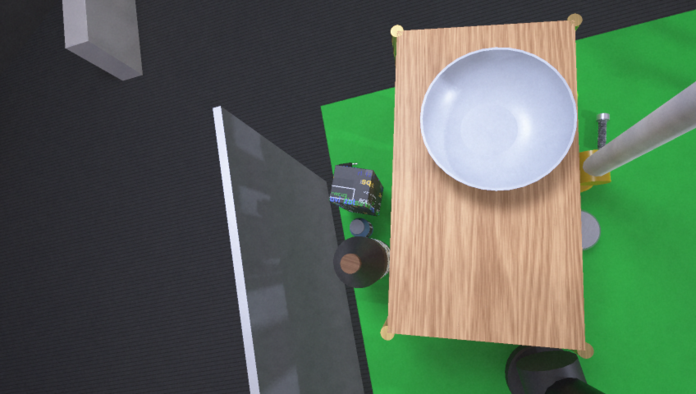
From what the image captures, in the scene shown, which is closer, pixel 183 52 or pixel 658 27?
pixel 658 27

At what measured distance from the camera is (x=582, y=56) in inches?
33.65

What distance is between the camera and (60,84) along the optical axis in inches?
88.34

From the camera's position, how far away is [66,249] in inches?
82.03

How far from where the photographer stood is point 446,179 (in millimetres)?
549

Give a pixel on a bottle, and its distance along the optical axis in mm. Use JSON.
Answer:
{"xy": [361, 227], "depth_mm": 790}

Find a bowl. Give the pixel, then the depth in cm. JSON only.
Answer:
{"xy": [498, 118], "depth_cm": 54.3}

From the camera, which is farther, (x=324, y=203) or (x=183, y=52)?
(x=183, y=52)

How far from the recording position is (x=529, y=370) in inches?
26.50

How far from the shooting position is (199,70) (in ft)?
6.824

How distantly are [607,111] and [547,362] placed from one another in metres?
0.544

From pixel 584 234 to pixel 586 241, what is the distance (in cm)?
1.5

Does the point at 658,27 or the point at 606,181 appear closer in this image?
the point at 606,181

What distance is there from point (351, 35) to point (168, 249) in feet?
4.722

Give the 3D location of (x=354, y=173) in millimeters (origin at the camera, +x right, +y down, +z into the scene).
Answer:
(13, -43, 706)

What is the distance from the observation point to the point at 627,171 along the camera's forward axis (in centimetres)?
80.6

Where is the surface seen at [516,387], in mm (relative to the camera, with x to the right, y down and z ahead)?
(335, 378, 760)

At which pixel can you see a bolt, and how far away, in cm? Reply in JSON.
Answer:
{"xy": [602, 129], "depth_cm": 81.0}

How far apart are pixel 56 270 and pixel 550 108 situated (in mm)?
2485

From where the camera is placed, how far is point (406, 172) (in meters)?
0.561
